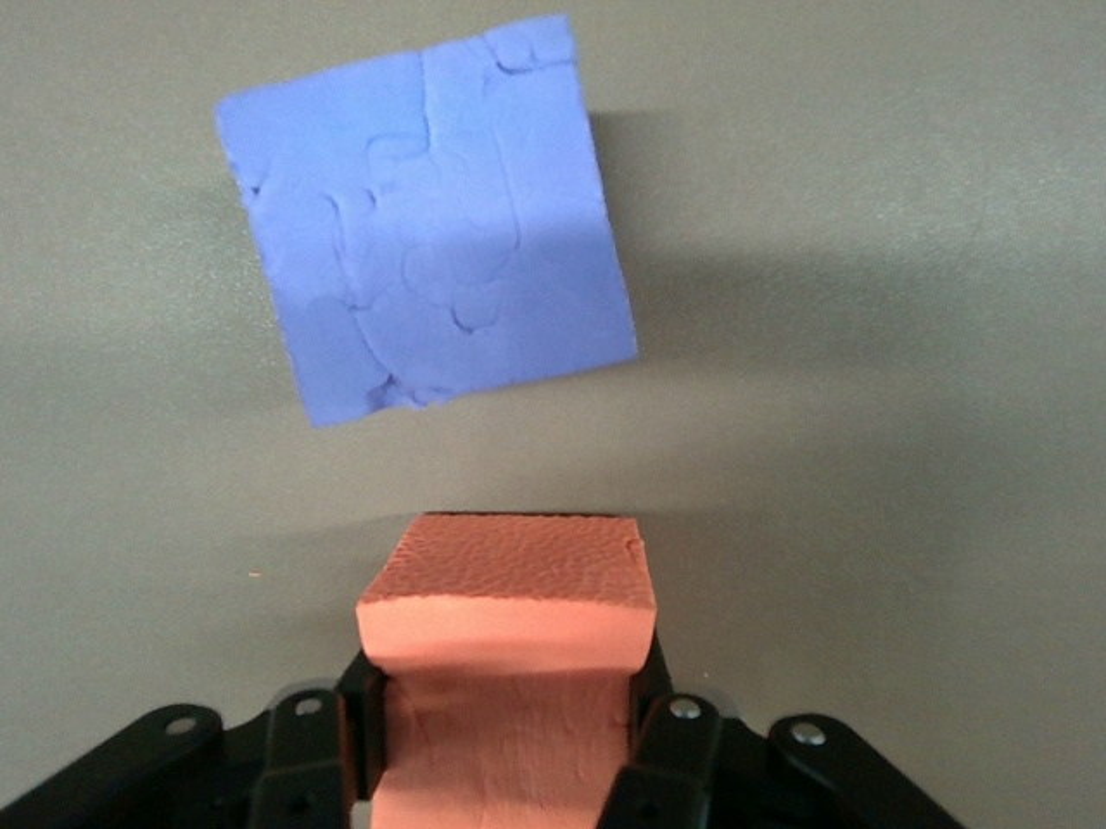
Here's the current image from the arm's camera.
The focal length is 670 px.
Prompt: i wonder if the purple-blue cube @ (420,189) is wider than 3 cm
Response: Yes.

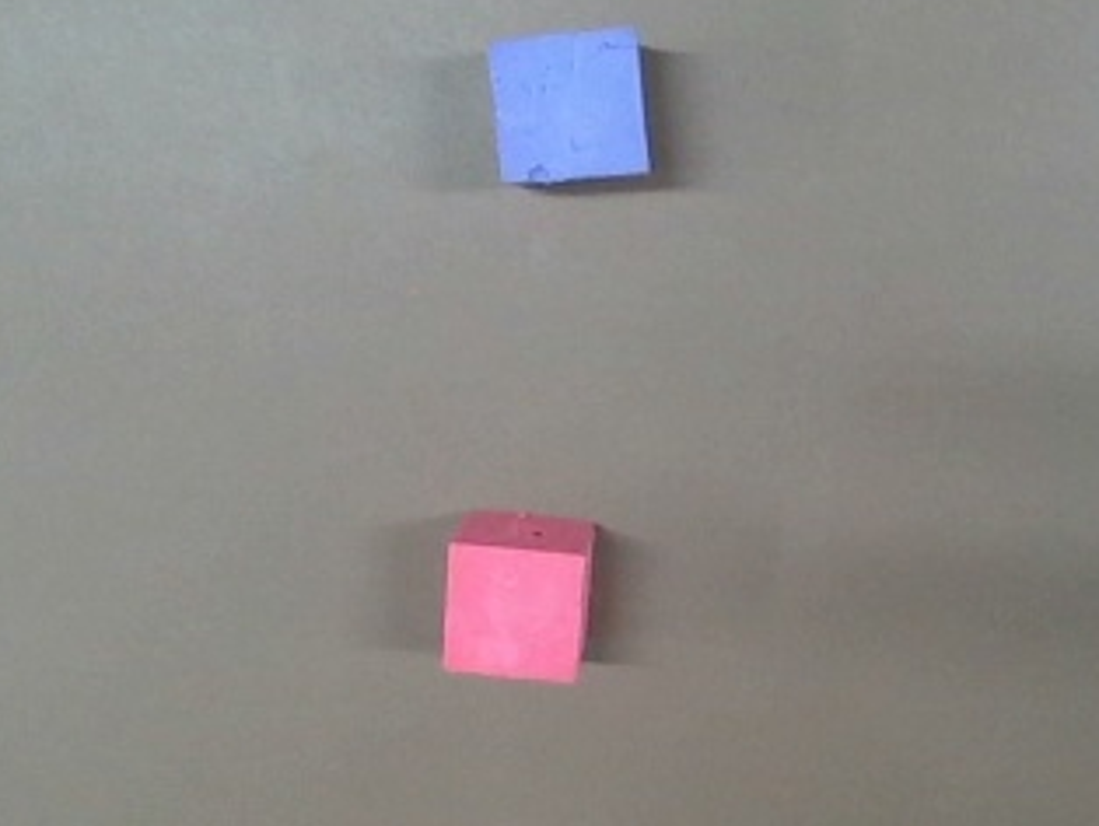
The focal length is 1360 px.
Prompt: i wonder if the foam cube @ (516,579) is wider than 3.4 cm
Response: Yes.

